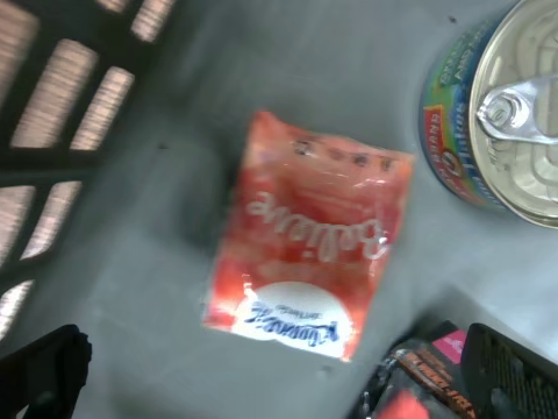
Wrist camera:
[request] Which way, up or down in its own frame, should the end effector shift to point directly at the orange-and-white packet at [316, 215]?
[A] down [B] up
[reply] [B] up
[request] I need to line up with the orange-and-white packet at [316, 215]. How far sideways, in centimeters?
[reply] Right 1.3 cm.
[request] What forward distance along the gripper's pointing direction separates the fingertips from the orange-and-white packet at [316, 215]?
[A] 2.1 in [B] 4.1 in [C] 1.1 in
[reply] [C] 1.1 in
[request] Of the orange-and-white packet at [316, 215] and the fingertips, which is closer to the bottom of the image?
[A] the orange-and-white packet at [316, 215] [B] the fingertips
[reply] [B] the fingertips
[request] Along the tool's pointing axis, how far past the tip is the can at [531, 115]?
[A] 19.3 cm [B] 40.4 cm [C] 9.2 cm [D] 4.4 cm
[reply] [D] 4.4 cm
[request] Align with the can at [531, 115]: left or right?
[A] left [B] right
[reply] [B] right
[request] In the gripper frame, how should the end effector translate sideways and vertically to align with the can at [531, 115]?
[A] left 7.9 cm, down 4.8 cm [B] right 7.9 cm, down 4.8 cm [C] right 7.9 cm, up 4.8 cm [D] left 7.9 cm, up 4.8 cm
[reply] [C] right 7.9 cm, up 4.8 cm
